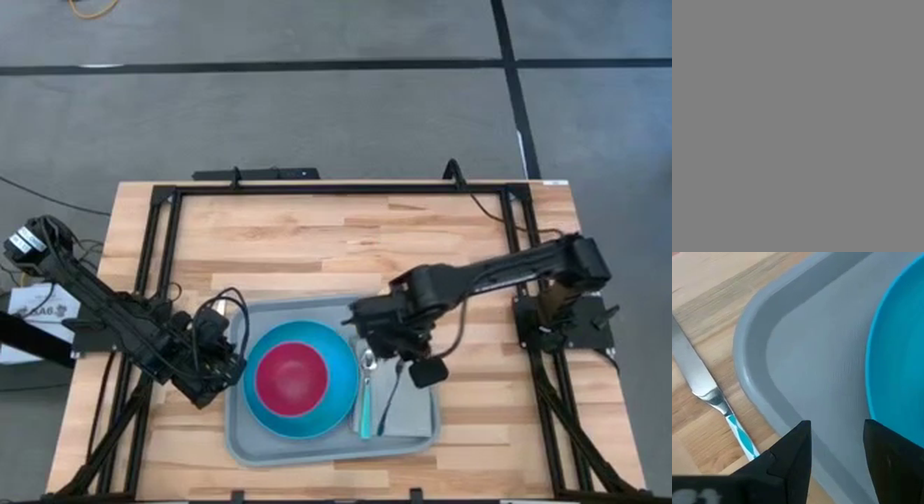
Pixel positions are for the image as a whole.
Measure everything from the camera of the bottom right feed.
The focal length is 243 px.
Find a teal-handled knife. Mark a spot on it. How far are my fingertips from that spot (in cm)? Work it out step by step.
Where the fingertips would meet: at (841, 431), depth ≈ 11.0 cm
Teal-handled knife: at (698, 379), depth ≈ 19.2 cm
Forward = object depth - fingertip depth = 19.2 - 11.0 = 8.2 cm
Right of the fingertips ≈ -10.6 cm
Down from the fingertips ≈ -2.7 cm
Distance = √(forward² + right² + down²) = √(8.2² + (-10.6)² + (-2.7)²) = 13.7 cm
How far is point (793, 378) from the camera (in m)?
0.198
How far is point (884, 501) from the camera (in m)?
0.085
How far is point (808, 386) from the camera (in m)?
0.199
